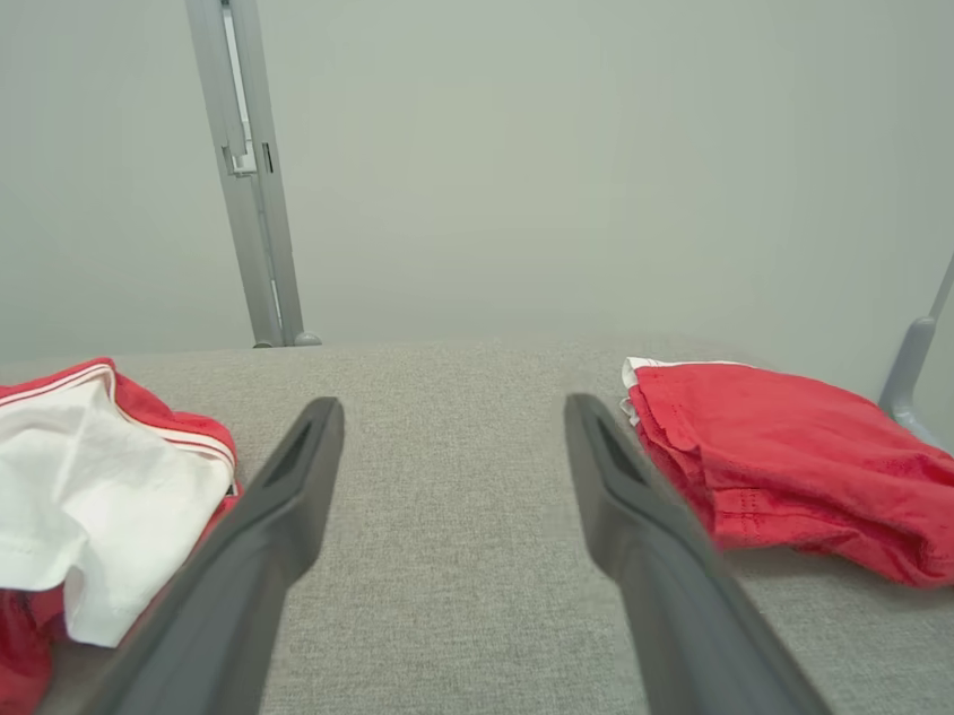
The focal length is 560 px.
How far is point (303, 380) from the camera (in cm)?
40.3
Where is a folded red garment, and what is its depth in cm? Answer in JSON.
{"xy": [830, 481], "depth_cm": 24.1}
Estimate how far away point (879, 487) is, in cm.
23.6
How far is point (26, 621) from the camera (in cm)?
20.3
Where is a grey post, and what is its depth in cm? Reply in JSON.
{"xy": [244, 193], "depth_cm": 67.6}
